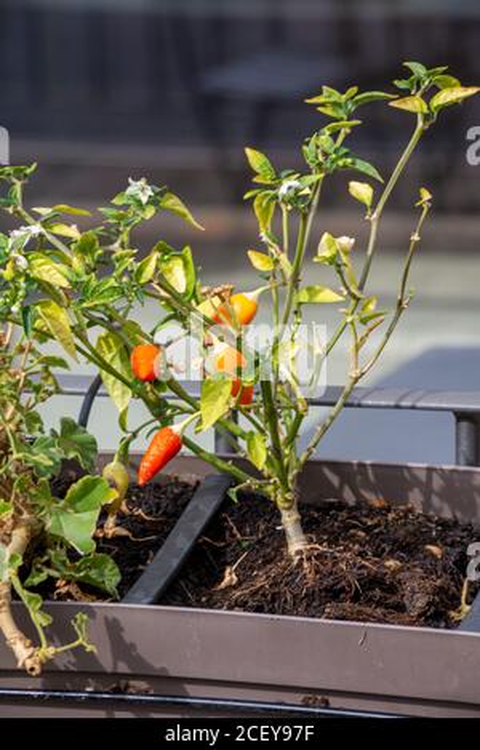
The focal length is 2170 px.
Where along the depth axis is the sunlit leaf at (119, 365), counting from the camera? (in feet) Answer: 4.4 feet, roughly.
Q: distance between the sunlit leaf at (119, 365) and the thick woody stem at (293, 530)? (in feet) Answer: That's roughly 0.5 feet.
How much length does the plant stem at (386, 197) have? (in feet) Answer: Roughly 0.4 feet at its longest.
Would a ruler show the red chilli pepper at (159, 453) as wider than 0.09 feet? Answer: No
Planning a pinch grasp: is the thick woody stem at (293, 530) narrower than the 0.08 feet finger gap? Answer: Yes
